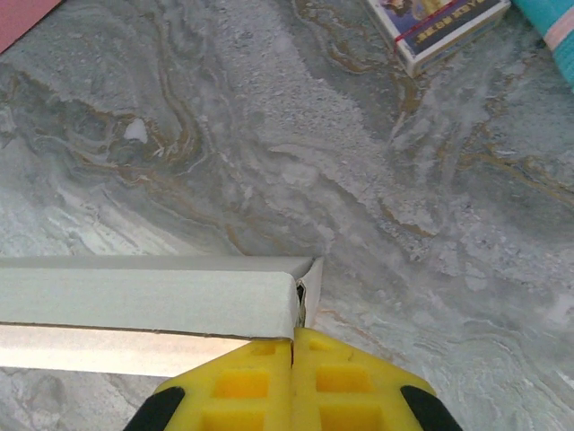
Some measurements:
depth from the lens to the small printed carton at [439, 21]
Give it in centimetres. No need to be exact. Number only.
20
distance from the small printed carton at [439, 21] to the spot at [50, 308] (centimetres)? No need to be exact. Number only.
23
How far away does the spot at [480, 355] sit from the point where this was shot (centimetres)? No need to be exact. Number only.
20
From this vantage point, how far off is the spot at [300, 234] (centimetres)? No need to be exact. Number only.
23
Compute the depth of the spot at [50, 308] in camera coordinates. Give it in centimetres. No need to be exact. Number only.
11
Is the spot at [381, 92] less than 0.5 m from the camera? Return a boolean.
True
